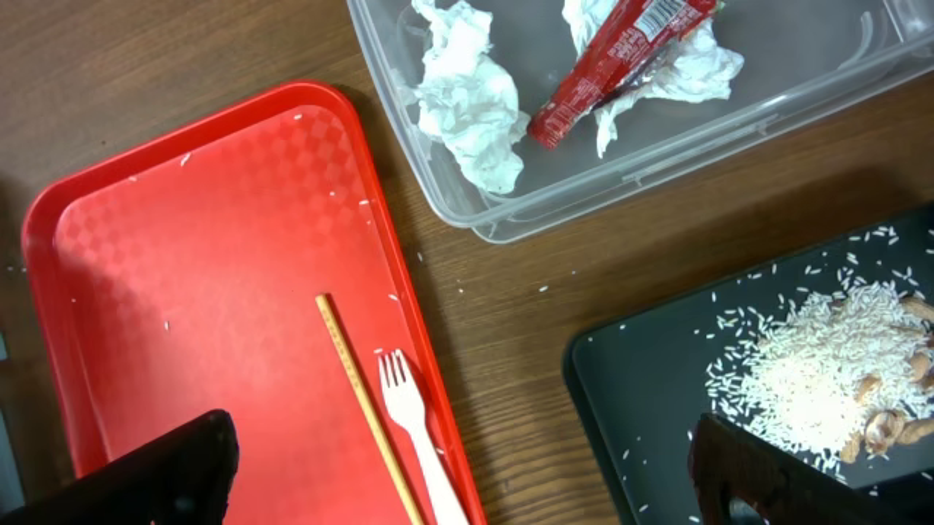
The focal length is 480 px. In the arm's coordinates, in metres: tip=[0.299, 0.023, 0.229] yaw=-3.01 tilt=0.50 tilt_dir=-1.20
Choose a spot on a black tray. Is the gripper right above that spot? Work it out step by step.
Black tray: at (634, 365)
Spot straight below the gripper: (509, 331)
Gap right in the image ≈ 0.083 m
Gap up in the image ≈ -0.021 m
Image right, in the arm's axes = (cos(yaw), sin(yaw)) = (cos(-3.01), sin(-3.01)) = (-0.991, -0.131)
Image up, in the arm's axes = (-sin(yaw), cos(yaw)) = (0.131, -0.991)
Move = gap right · image right + gap up · image up = 0.083 · (-0.991, -0.131) + (-0.021) · (0.131, -0.991) = (-0.085, 0.010) m
Goal = tip + move = (0.299, 0.023) + (-0.085, 0.010) = (0.214, 0.033) m
Distance to move = √((-0.085)² + 0.010²) = 0.086 m
Lined up (within 0.02 m)? 0.086 ≥ 0.02, so no
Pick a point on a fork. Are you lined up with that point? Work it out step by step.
Fork: at (400, 388)
Spot straight below the gripper: (509, 331)
Gap right in the image ≈ -0.075 m
Gap up in the image ≈ -0.041 m
Image right, in the arm's axes = (cos(yaw), sin(yaw)) = (cos(-3.01), sin(-3.01)) = (-0.991, -0.131)
Image up, in the arm's axes = (-sin(yaw), cos(yaw)) = (0.131, -0.991)
Move = gap right · image right + gap up · image up = -0.075 · (-0.991, -0.131) + (-0.041) · (0.131, -0.991) = (0.069, 0.050) m
Goal = tip + move = (0.299, 0.023) + (0.069, 0.050) = (0.368, 0.073) m
Distance to move = √(0.069² + 0.050²) = 0.085 m
Lined up (within 0.02 m)? 0.085 ≥ 0.02, so no
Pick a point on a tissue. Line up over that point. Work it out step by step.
Tissue: at (472, 118)
Spot straight below the gripper: (509, 331)
Gap right in the image ≈ -0.020 m
Gap up in the image ≈ 0.136 m
Image right, in the arm's axes = (cos(yaw), sin(yaw)) = (cos(-3.01), sin(-3.01)) = (-0.991, -0.131)
Image up, in the arm's axes = (-sin(yaw), cos(yaw)) = (0.131, -0.991)
Move = gap right · image right + gap up · image up = -0.020 · (-0.991, -0.131) + 0.136 · (0.131, -0.991) = (0.038, -0.132) m
Goal = tip + move = (0.299, 0.023) + (0.038, -0.132) = (0.337, -0.109) m
Distance to move = √(0.038² + (-0.132)²) = 0.137 m
Lined up before the move (within 0.02 m)? 0.137 ≥ 0.02, so no
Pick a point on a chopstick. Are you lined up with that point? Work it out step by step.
Chopstick: at (323, 301)
Spot straight below the gripper: (509, 331)
Gap right in the image ≈ -0.135 m
Gap up in the image ≈ 0.021 m
Image right, in the arm's axes = (cos(yaw), sin(yaw)) = (cos(-3.01), sin(-3.01)) = (-0.991, -0.131)
Image up, in the arm's axes = (-sin(yaw), cos(yaw)) = (0.131, -0.991)
Move = gap right · image right + gap up · image up = -0.135 · (-0.991, -0.131) + 0.021 · (0.131, -0.991) = (0.137, -0.003) m
Goal = tip + move = (0.299, 0.023) + (0.137, -0.003) = (0.436, 0.020) m
Distance to move = √(0.137² + (-0.003)²) = 0.137 m
Lined up (within 0.02 m)? 0.137 ≥ 0.02, so no
